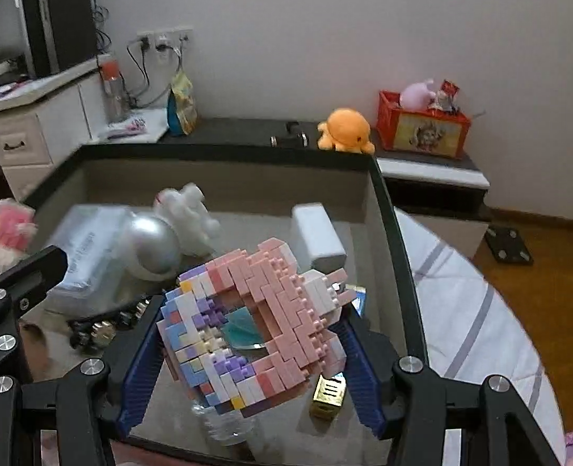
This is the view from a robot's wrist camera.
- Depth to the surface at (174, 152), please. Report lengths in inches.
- 10.6 inches
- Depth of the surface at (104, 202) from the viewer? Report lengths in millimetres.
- 281 millimetres
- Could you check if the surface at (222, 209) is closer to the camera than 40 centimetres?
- yes
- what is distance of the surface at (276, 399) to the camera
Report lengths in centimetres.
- 8.9 centimetres
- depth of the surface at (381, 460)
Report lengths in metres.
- 0.131 metres
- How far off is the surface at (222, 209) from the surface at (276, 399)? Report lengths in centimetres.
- 21.0 centimetres
